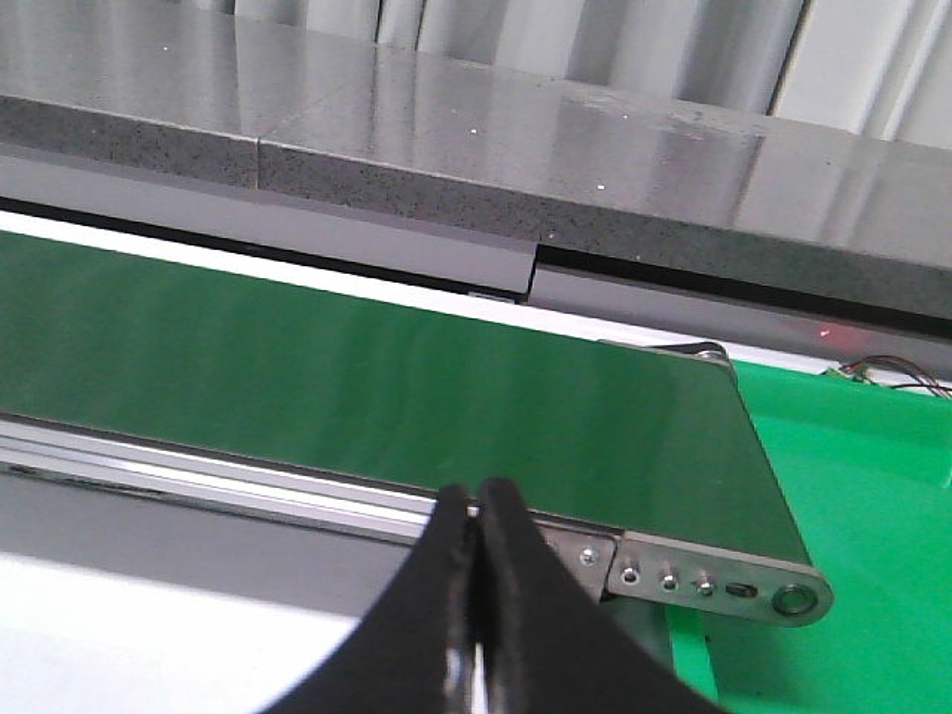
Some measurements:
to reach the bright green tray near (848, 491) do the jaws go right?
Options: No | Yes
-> Yes
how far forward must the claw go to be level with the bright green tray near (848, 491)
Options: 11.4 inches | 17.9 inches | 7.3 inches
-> 11.4 inches
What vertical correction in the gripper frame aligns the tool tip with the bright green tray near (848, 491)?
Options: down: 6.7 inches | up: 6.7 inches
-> down: 6.7 inches
